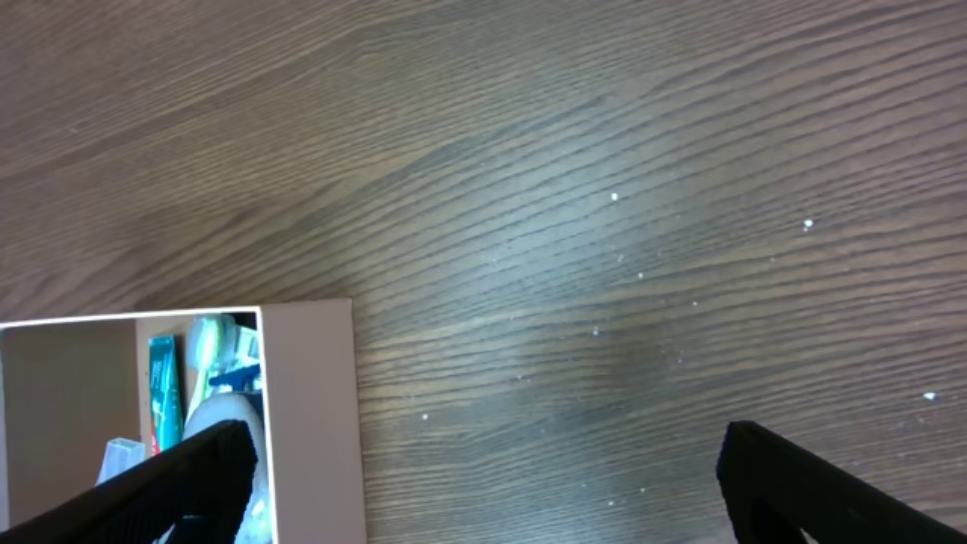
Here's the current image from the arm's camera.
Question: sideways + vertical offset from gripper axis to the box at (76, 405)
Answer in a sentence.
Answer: The in-plane displacement from the gripper axis to the box at (76, 405) amounts to 0.286 m to the left and 0.159 m down.

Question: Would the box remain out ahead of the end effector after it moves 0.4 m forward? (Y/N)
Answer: N

